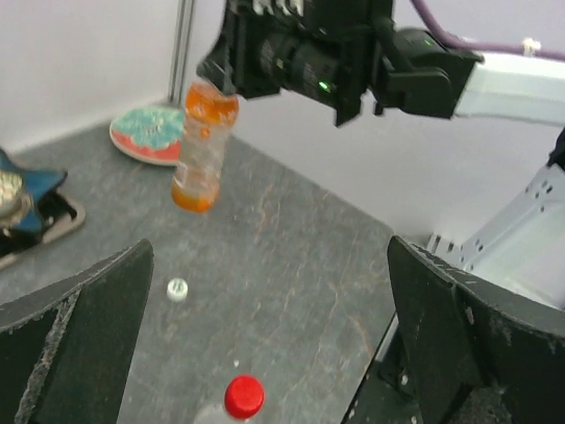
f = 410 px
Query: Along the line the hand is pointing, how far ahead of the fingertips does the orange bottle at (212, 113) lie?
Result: About 30 cm.
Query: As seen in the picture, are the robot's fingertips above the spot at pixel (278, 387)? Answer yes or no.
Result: Yes.
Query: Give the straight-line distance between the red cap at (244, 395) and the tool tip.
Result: About 23 cm.
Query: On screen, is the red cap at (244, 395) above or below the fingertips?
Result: Below.
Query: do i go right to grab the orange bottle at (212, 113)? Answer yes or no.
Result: No.
